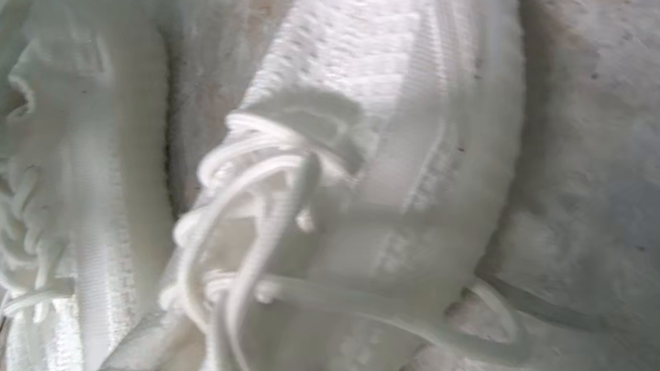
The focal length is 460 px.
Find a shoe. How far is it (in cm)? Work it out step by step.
Pixel: (334, 234)
Edge pixels: (198, 167), (521, 339)
Size in the image = sqrt((521 - 198)^2 + (339 - 167)^2) = 366 px
Physical size: about 11.2 cm
Distance = focal length * physical size / size in the image = 460 * 11.2 / 366 = 14.1 cm
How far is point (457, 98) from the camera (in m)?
0.134
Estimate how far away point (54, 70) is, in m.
0.210
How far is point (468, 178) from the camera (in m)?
0.136
